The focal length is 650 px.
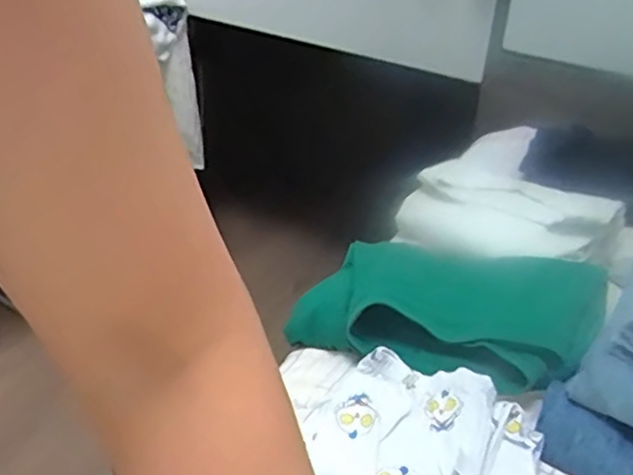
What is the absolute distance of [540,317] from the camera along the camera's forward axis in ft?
1.947

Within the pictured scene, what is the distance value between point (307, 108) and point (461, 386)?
2.324 ft

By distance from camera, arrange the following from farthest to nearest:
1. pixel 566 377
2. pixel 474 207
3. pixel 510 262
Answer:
pixel 474 207 → pixel 510 262 → pixel 566 377

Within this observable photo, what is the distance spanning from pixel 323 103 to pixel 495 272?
1.702 ft

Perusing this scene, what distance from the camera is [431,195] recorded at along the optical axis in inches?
32.89

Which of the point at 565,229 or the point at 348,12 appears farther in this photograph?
the point at 348,12

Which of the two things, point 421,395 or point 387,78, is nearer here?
point 421,395

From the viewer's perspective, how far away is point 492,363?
0.581 meters

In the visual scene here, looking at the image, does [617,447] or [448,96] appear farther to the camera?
[448,96]

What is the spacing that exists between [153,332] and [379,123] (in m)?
0.873

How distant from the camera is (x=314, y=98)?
1.125 m

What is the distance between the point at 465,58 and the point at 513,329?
0.533 metres

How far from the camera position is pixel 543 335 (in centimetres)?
57.3

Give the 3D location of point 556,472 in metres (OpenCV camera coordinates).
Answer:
(0.195, 0.191, 0.528)

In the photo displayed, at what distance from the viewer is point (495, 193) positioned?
81.2cm

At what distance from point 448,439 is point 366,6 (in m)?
0.761

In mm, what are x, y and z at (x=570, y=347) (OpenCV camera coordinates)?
(216, 94, 554)

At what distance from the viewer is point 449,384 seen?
1.759 ft

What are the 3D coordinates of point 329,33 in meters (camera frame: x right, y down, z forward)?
(0.022, -0.350, 1.117)

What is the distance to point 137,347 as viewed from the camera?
0.225m

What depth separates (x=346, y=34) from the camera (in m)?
1.095

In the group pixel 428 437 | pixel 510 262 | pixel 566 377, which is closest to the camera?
pixel 428 437
